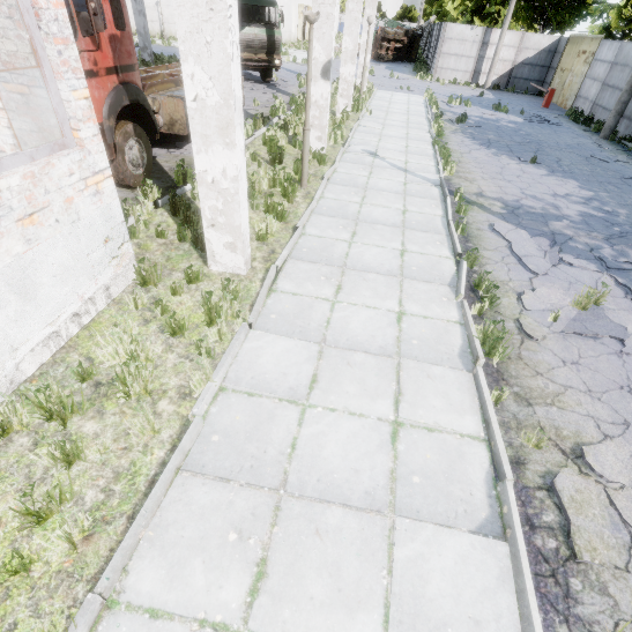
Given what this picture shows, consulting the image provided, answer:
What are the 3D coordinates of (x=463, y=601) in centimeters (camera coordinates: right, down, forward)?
(112, 215, 270)

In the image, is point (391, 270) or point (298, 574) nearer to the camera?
point (298, 574)

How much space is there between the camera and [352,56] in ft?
48.2

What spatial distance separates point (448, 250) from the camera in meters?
7.20

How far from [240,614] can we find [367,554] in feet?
3.38

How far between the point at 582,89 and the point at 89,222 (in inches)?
1139

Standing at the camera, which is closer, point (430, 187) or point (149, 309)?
point (149, 309)

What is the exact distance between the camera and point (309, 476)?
3.44 metres

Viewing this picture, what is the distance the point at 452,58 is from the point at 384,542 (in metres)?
35.8

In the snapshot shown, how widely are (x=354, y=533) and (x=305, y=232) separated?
550 cm

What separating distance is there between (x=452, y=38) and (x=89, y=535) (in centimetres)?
3651

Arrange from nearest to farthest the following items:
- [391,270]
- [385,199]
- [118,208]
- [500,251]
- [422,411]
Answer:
[422,411], [118,208], [391,270], [500,251], [385,199]

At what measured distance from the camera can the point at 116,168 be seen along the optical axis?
7663 millimetres

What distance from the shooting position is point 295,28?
4711 centimetres

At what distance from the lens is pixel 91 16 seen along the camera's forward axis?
5.84m

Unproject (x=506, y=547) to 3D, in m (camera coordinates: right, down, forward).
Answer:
(1.60, 1.94, 2.99)

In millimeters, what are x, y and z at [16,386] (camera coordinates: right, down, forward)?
(-3144, 748, 4042)

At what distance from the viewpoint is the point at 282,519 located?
3.14 metres

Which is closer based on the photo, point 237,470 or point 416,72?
point 237,470

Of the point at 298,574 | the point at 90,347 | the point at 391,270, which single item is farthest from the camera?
the point at 391,270

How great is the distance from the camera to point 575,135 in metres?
17.4

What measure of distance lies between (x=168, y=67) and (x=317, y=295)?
35.1 ft

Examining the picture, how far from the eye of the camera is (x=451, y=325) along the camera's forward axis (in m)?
5.35
